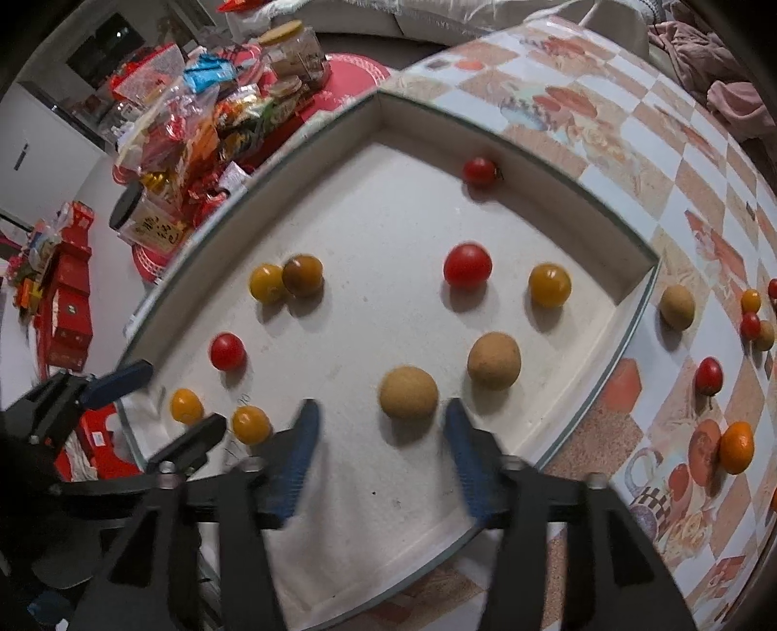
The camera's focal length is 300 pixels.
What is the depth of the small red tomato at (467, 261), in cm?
14.0
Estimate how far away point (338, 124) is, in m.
0.165
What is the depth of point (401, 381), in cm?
12.0
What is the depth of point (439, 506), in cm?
12.6
